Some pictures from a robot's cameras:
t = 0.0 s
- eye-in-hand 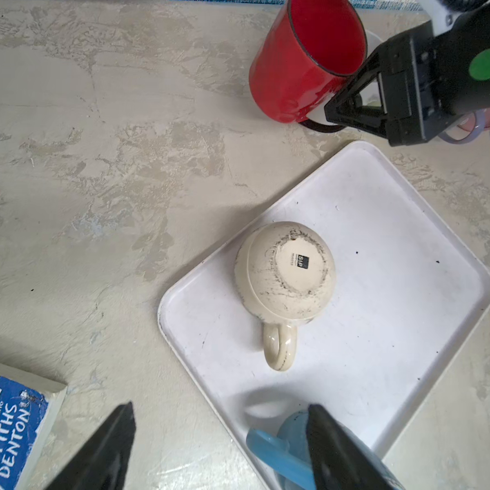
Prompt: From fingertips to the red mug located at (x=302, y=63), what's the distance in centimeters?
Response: 24.9 centimetres

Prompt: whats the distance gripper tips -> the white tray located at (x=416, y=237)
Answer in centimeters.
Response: 39.8 centimetres

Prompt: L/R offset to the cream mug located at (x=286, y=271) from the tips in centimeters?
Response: right: 6.1 centimetres

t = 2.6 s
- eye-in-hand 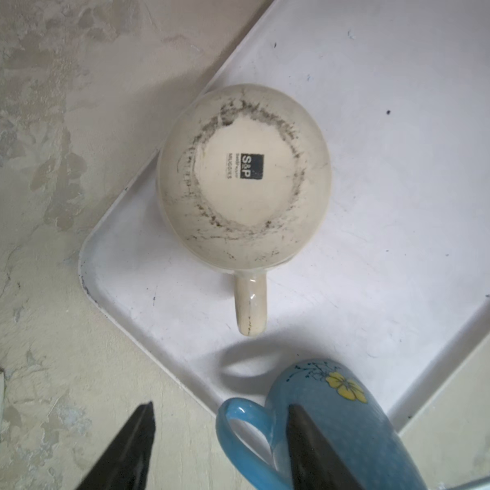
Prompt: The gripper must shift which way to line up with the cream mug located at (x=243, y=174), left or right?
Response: right

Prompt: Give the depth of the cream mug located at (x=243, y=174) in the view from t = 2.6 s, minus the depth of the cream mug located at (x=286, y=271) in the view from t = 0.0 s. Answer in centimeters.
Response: -12.0 centimetres

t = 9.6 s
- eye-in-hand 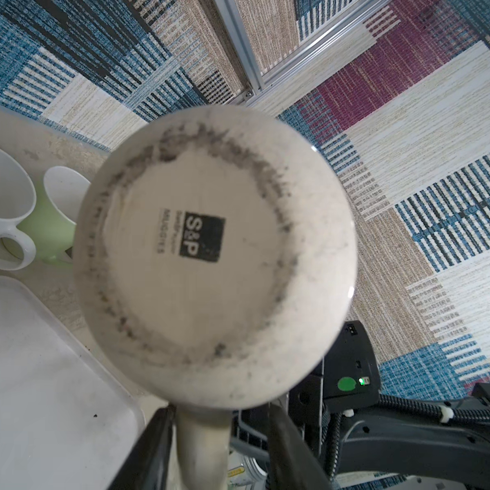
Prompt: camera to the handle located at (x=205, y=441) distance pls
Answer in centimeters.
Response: 8.5 centimetres

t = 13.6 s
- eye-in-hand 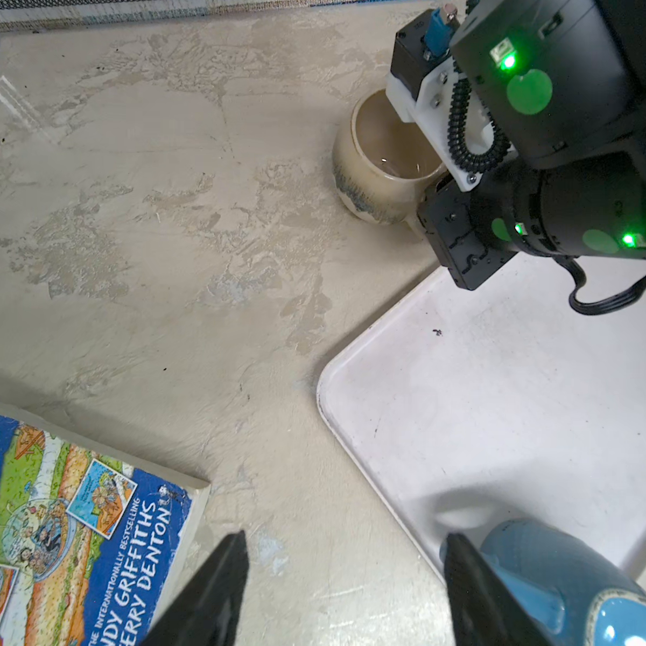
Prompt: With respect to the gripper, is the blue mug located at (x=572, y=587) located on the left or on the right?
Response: right

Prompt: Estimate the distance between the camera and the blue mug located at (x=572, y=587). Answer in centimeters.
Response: 19.8 centimetres

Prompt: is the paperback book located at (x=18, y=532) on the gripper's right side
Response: nope

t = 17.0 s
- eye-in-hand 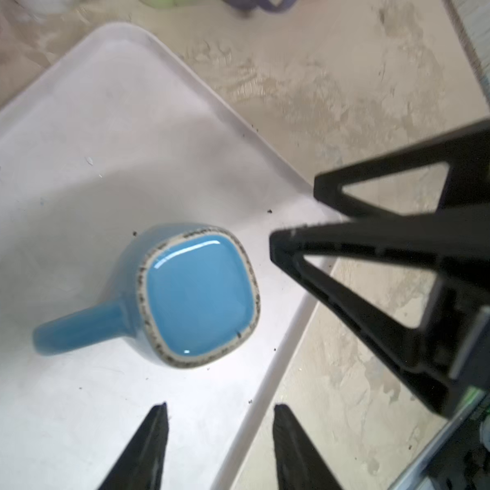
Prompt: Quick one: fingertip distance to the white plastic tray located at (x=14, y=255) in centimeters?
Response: 16.6 centimetres

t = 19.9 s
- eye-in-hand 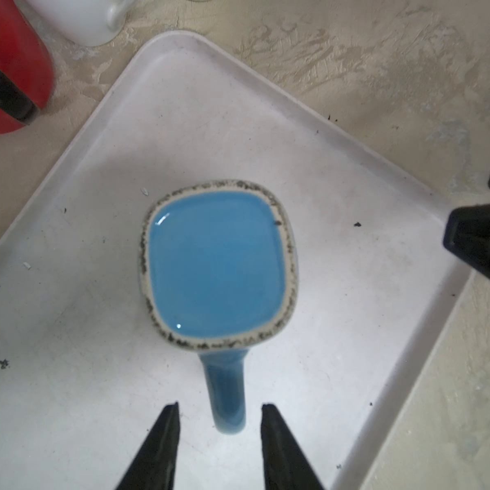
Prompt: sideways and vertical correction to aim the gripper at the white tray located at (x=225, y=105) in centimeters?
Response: right: 0.6 centimetres; up: 7.7 centimetres

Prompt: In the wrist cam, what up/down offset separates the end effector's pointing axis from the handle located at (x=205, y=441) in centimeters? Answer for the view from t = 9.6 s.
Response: down: 0.4 centimetres

